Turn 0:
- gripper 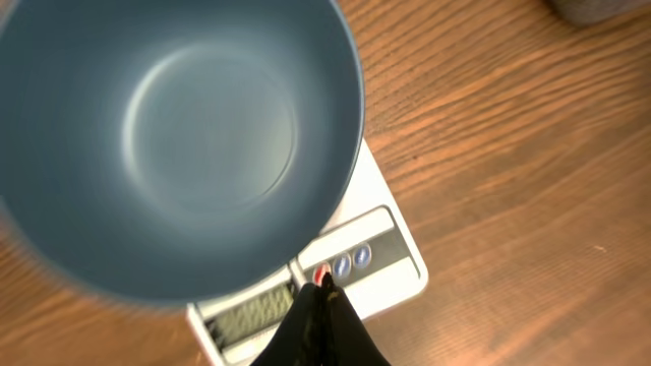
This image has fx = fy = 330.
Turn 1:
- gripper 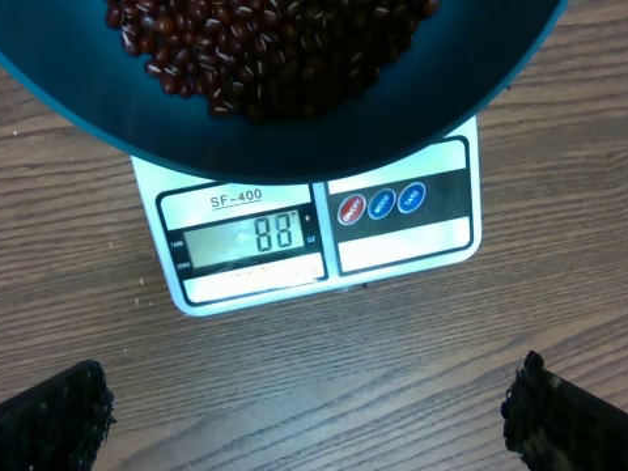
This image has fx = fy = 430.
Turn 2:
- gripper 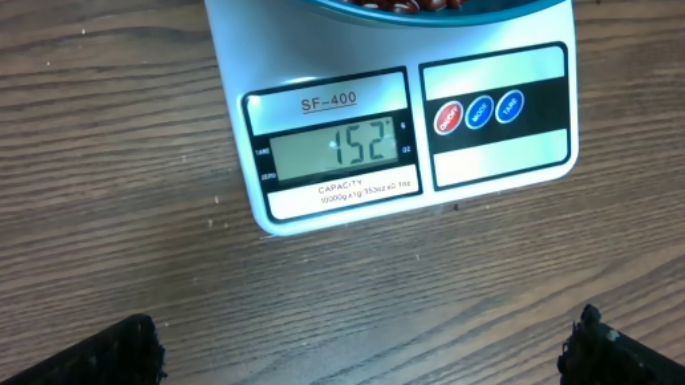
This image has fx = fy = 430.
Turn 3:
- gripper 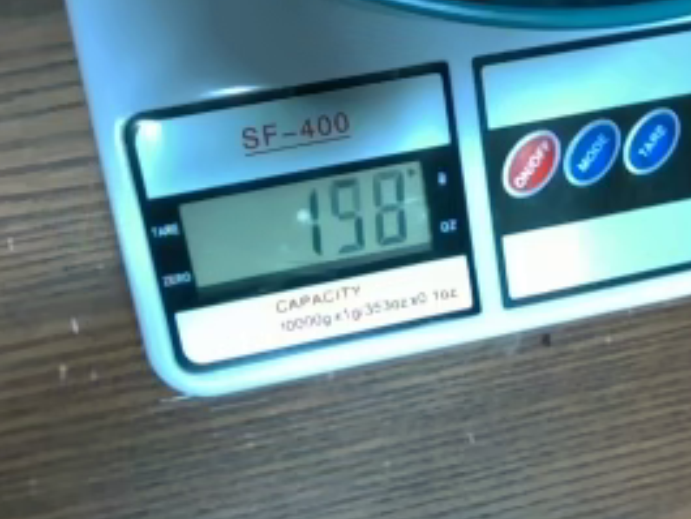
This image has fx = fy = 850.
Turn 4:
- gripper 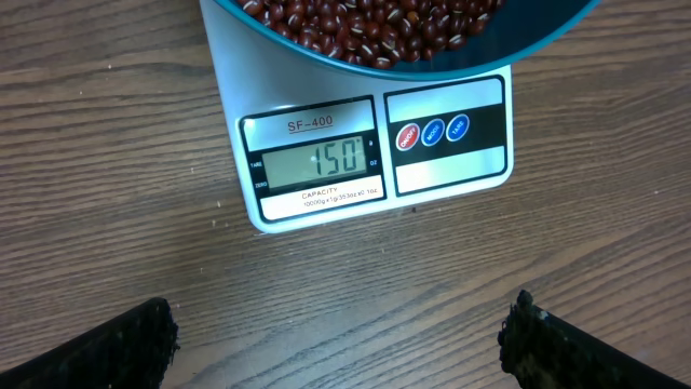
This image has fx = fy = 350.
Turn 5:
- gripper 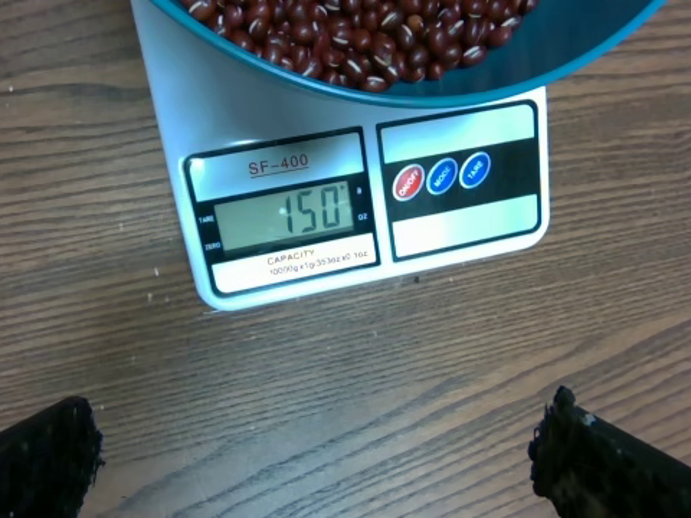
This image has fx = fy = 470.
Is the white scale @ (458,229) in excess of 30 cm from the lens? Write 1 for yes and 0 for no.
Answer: 0
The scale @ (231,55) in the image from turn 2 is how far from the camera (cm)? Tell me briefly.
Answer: 17.0 cm, roughly.
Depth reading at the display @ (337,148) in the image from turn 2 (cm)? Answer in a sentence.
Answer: The display @ (337,148) in the image from turn 2 sits about 18.3 cm away.
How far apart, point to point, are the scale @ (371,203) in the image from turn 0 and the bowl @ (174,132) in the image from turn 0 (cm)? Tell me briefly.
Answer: Close to 13.0 cm.
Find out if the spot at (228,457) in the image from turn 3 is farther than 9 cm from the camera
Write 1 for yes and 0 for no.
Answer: 1
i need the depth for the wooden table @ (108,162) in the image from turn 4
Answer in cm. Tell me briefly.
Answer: 18.3 cm, roughly.
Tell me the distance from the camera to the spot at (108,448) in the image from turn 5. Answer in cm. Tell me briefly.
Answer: About 19.6 cm from the camera.
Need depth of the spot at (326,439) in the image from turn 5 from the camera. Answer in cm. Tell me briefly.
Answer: Looks like 21.5 cm.
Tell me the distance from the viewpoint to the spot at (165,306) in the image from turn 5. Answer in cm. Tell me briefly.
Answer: 19.4 cm, roughly.
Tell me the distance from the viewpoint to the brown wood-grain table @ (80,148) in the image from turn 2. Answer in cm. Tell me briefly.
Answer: That's 19.1 cm.
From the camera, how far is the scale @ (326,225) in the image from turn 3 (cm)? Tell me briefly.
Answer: It's about 18.5 cm away.
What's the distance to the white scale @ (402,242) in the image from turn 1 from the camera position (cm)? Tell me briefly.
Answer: Roughly 20.4 cm from the viewpoint.
